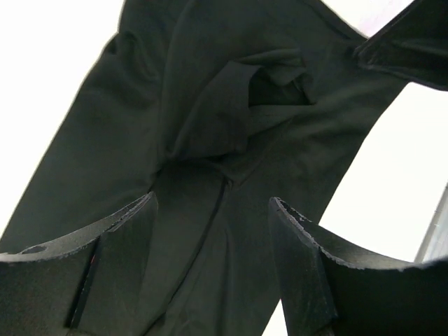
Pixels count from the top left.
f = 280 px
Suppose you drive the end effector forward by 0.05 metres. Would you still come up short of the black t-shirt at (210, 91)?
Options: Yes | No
Yes
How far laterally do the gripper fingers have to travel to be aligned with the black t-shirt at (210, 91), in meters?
0.006 metres to the left.
